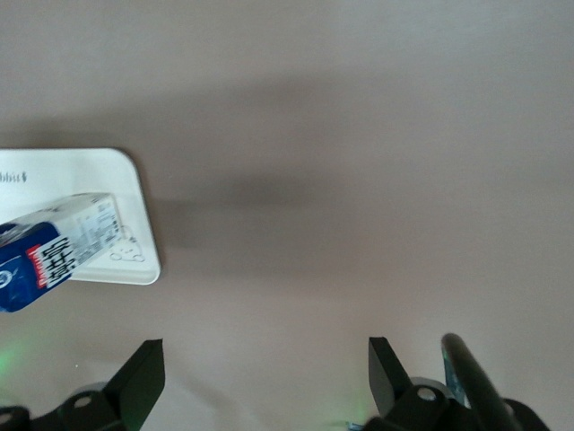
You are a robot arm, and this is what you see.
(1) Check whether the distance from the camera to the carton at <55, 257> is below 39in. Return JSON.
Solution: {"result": true}
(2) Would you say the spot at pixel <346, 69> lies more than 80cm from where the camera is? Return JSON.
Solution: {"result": false}
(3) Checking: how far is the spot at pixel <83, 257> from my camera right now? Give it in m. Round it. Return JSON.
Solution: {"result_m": 0.44}
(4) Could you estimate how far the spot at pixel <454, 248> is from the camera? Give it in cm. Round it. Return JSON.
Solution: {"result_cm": 43}
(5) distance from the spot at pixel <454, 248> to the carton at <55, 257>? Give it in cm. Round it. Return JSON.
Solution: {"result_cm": 48}
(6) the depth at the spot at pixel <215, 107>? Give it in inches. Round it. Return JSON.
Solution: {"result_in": 16}
